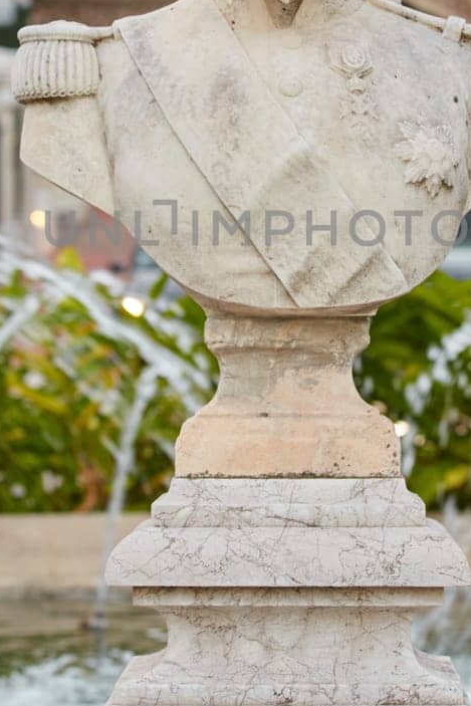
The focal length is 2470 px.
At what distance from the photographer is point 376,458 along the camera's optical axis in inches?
201

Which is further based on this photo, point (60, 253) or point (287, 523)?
point (60, 253)

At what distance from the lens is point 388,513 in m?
5.01

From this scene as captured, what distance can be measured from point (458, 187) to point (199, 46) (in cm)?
61

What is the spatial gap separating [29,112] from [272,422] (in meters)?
0.83

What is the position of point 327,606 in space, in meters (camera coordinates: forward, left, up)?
(4.96, -0.18, -0.50)

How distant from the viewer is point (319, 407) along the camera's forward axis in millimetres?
5152

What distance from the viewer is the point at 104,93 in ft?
17.0

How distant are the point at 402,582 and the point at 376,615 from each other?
0.11 meters

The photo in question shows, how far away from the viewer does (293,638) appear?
5016 millimetres

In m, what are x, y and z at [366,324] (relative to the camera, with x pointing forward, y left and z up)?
(5.21, -0.28, 0.06)

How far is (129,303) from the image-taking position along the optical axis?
9628mm

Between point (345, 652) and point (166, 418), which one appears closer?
point (345, 652)

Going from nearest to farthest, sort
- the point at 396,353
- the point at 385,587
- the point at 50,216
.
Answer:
the point at 385,587, the point at 50,216, the point at 396,353

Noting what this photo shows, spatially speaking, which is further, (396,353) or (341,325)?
(396,353)

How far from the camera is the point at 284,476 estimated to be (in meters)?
5.08

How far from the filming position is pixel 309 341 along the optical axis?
515 centimetres

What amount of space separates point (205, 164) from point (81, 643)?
3.65m

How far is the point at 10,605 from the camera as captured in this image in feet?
29.6

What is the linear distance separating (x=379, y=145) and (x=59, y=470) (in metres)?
4.70

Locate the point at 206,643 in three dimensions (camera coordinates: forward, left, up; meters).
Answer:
(5.03, 0.06, -0.59)

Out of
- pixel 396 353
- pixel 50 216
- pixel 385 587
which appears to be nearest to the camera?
pixel 385 587

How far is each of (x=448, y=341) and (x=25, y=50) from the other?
4.36 metres
